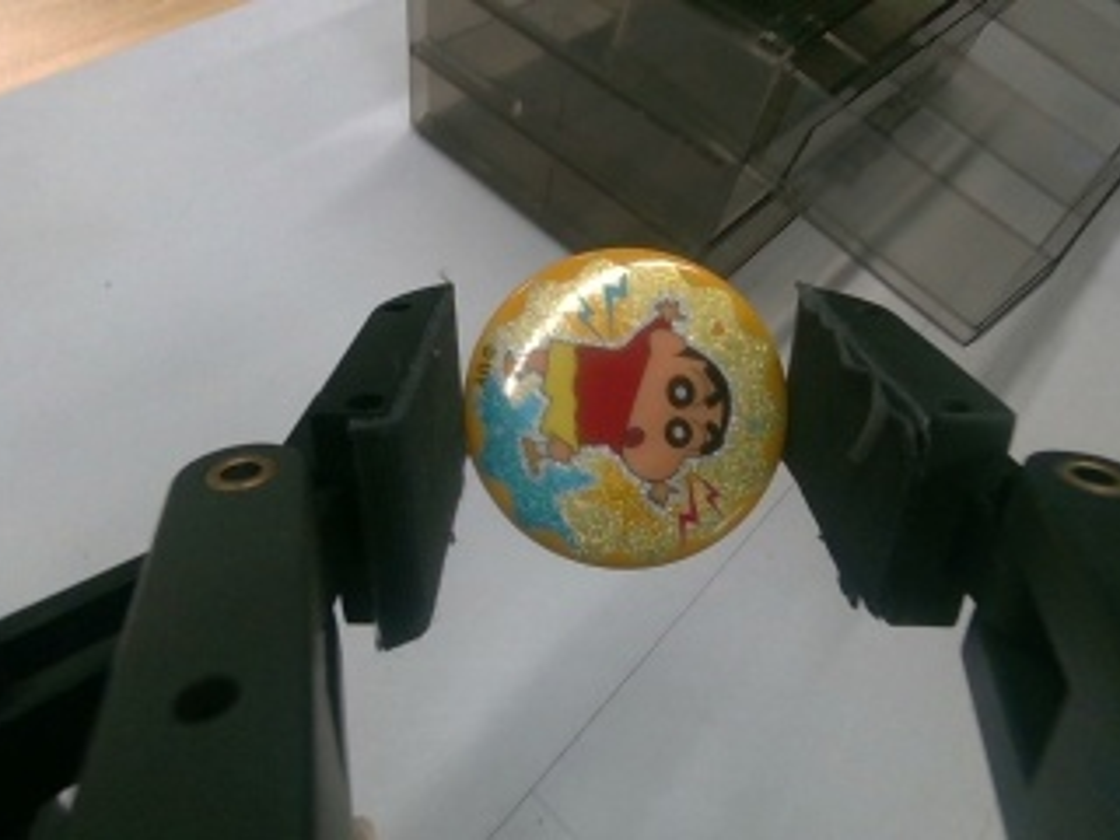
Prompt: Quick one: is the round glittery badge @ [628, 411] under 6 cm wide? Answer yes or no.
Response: yes

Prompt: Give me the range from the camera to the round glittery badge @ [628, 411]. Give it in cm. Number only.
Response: 9.1

